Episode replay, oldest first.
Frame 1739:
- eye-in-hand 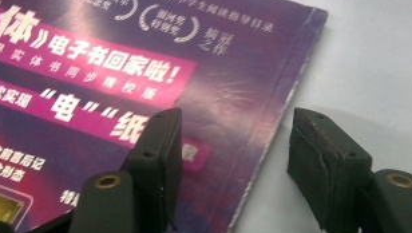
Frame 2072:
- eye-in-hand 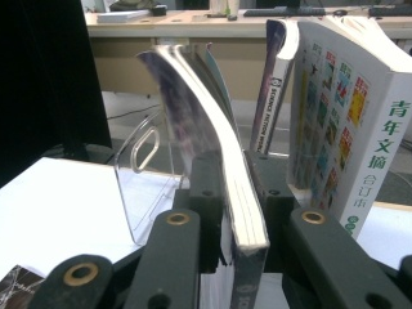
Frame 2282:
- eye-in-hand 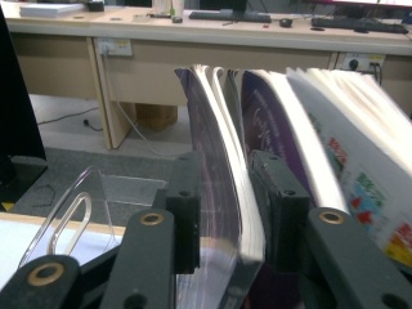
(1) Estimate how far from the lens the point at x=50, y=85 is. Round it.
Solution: ~157 cm
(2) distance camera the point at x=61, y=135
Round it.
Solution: ~186 cm
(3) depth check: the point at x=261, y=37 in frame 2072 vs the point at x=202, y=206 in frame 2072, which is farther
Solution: the point at x=261, y=37 in frame 2072
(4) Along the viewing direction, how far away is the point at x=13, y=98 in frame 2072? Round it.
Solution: ~136 cm
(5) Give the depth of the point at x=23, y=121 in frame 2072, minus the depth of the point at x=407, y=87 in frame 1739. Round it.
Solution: 134 cm
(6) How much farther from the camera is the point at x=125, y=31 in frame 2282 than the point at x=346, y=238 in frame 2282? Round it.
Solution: ~129 cm
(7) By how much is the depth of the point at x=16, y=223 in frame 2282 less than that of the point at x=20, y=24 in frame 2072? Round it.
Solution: 84 cm
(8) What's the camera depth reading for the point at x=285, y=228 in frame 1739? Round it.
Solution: ~10 cm
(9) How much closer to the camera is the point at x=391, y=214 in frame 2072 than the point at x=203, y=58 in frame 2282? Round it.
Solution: 99 cm
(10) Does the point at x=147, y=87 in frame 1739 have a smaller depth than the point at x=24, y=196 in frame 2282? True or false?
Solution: true
